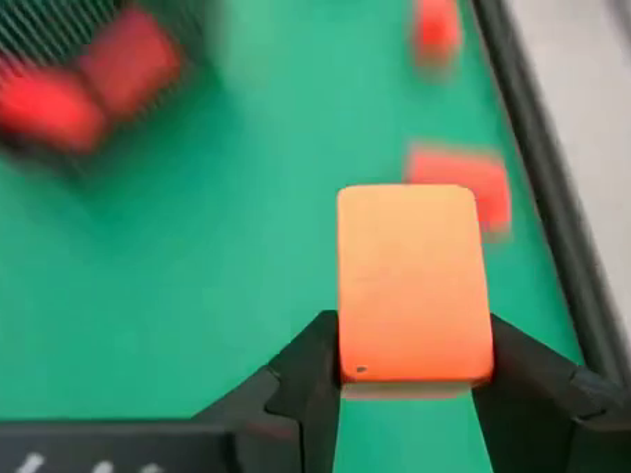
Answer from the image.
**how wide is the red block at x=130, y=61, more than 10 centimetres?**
No

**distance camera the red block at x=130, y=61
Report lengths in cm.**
Approximately 27.4 centimetres

